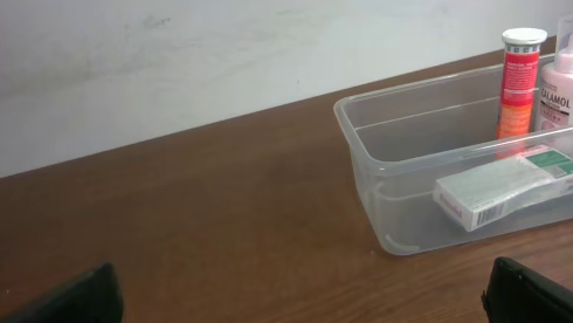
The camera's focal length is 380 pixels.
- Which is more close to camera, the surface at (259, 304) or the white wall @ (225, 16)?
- the surface at (259, 304)
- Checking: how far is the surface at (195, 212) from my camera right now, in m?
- 0.434 metres
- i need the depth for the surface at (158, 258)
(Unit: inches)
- 15.1 inches
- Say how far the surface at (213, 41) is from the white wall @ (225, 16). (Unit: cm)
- 4.1 centimetres
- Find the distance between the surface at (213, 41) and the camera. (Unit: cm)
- 57.9 centimetres
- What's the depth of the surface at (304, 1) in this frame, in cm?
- 57.5 centimetres
